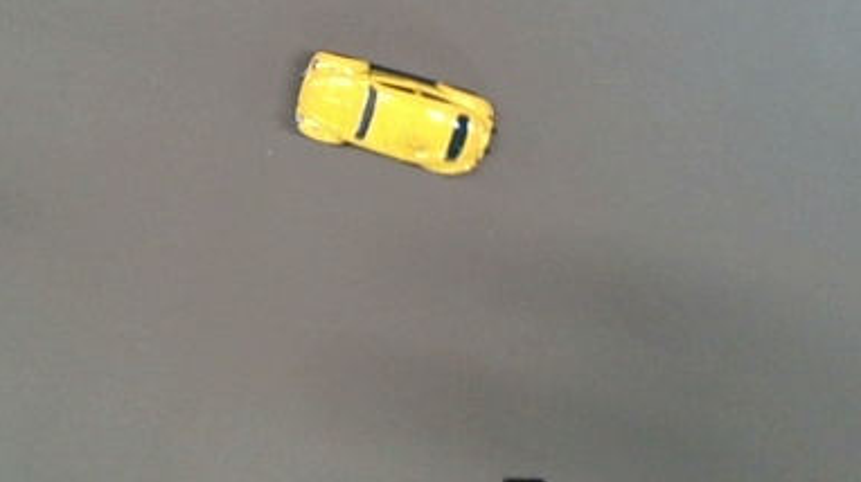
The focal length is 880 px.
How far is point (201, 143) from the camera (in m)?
0.500
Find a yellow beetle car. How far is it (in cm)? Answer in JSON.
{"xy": [357, 102], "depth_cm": 45.2}
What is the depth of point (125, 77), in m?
0.493
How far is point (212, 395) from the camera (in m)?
0.538
